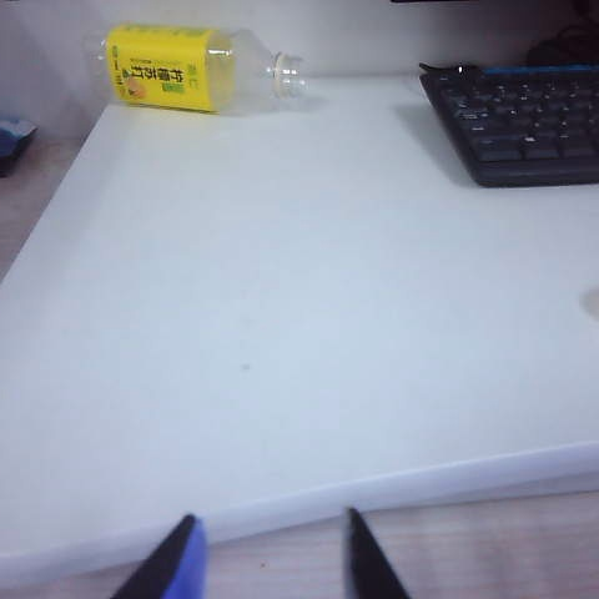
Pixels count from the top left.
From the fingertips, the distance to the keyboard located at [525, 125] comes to 35.7 cm.
